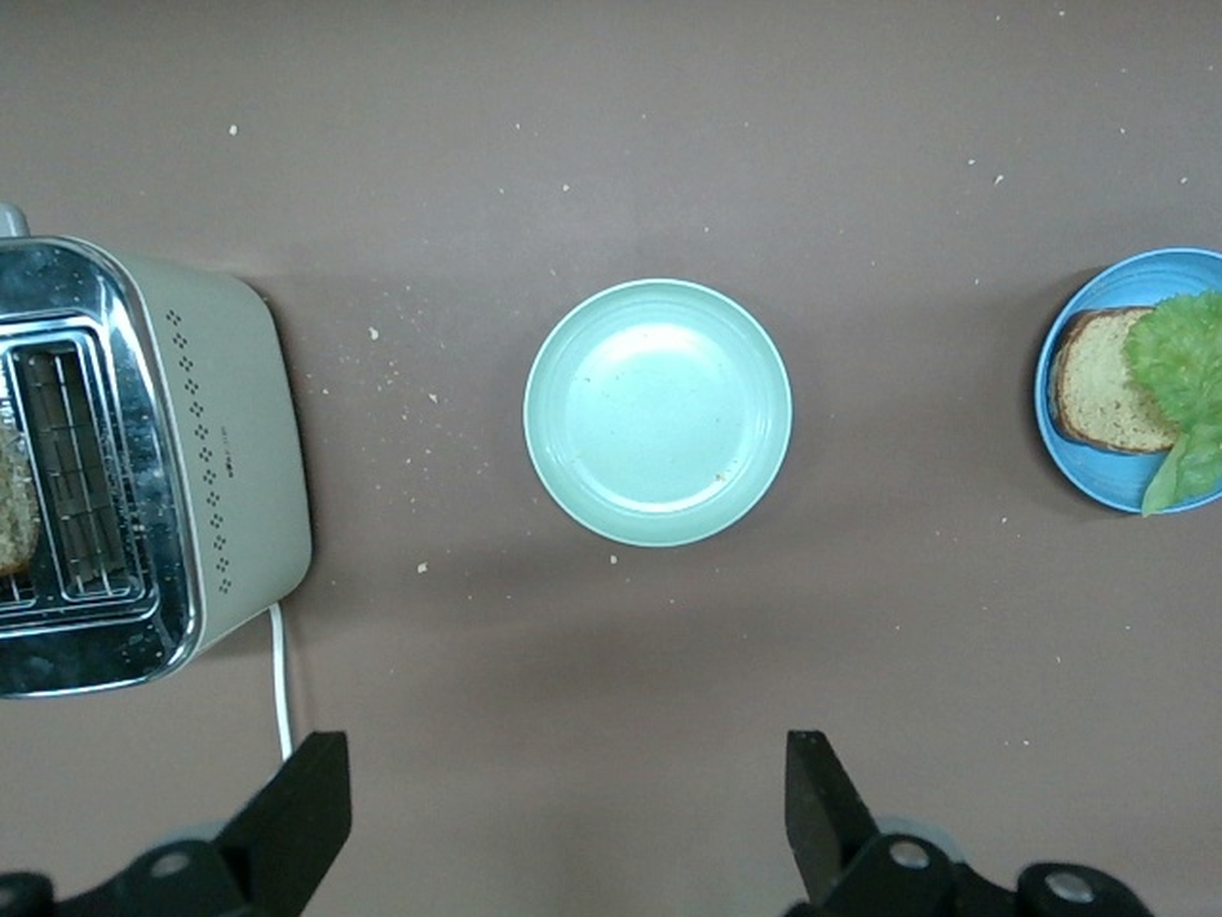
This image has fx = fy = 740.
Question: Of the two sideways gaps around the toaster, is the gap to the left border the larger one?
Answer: no

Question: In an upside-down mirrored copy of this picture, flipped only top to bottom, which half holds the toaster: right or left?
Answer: left

